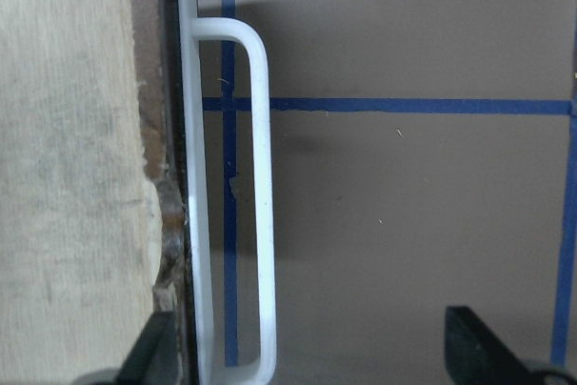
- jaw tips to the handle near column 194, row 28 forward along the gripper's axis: 30 millimetres
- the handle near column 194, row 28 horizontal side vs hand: left
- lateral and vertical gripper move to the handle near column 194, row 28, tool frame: left 45 millimetres; up 109 millimetres
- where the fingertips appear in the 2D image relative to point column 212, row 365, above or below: above
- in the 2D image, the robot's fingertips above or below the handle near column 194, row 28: below
